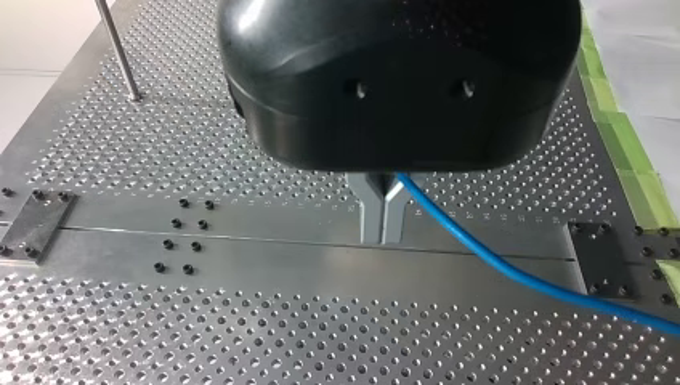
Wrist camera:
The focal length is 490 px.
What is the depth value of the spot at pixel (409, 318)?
48cm
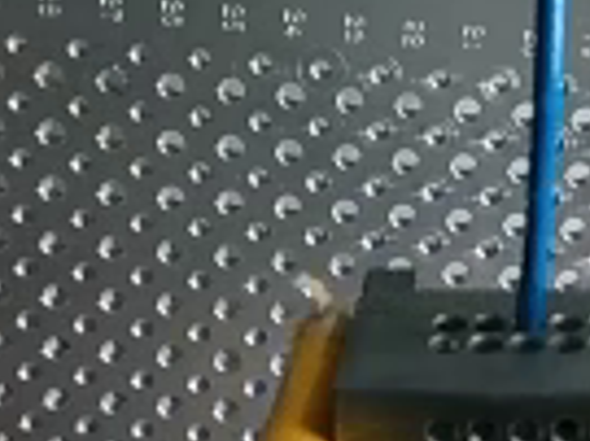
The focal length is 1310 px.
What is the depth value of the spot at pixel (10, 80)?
47cm
